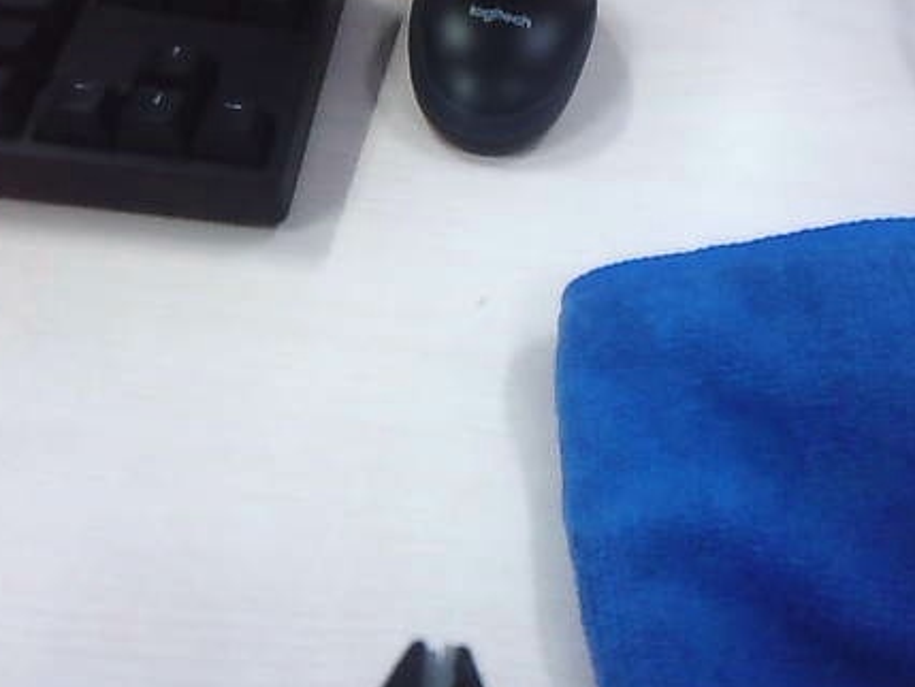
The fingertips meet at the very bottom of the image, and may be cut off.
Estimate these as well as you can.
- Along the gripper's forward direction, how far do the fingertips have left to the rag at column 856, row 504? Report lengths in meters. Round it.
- 0.08 meters.
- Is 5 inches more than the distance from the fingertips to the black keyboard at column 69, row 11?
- No.
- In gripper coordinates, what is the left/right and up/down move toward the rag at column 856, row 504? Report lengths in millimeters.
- Right 72 millimeters, down 53 millimeters.
